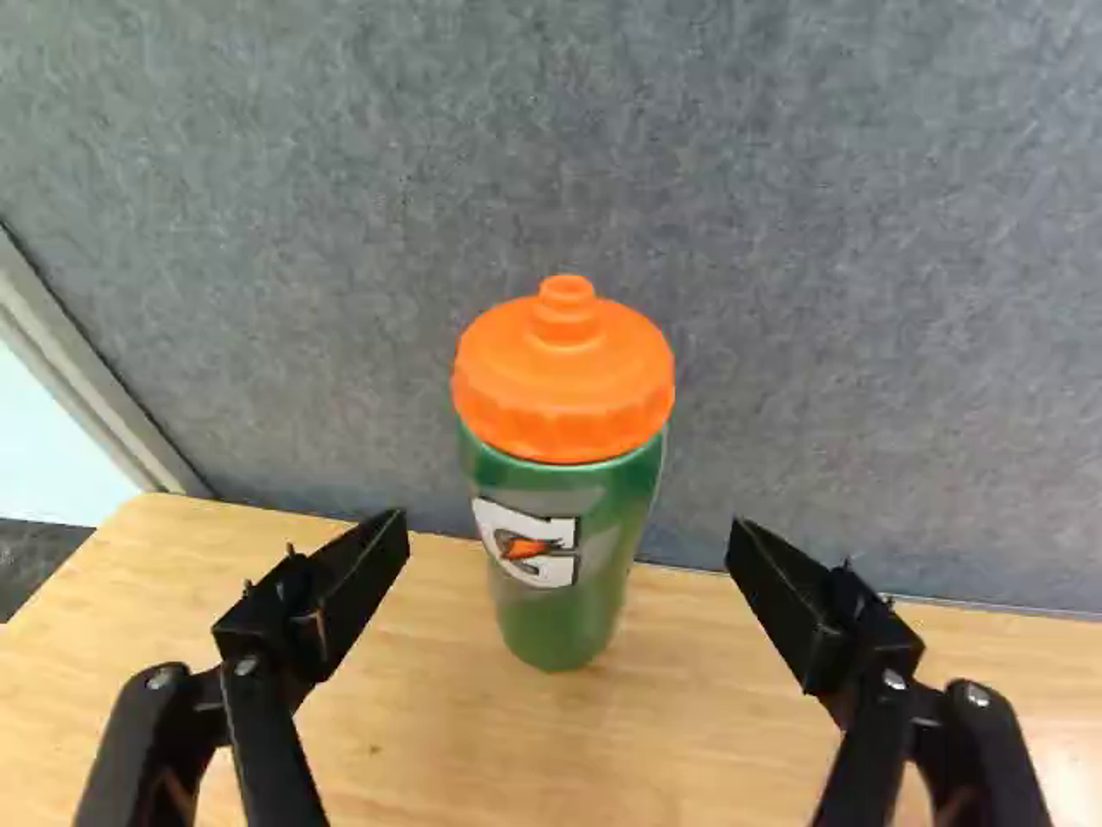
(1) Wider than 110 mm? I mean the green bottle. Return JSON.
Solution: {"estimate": false}
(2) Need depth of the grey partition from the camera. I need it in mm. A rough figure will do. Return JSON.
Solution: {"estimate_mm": 167}
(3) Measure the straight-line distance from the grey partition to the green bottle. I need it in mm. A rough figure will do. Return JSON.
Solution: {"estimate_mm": 170}
